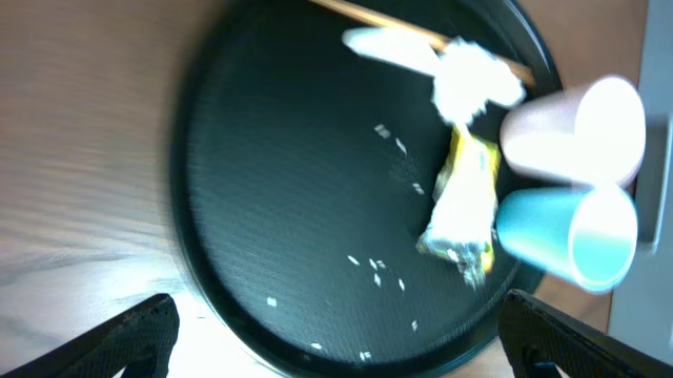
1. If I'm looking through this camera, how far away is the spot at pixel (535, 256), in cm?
29.1
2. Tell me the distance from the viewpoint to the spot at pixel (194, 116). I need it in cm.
22.3
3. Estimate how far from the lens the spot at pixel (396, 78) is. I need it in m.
0.279
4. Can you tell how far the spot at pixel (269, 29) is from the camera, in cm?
24.1
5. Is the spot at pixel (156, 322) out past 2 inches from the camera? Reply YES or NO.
YES.
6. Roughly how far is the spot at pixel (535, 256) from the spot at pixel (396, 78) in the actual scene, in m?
0.192
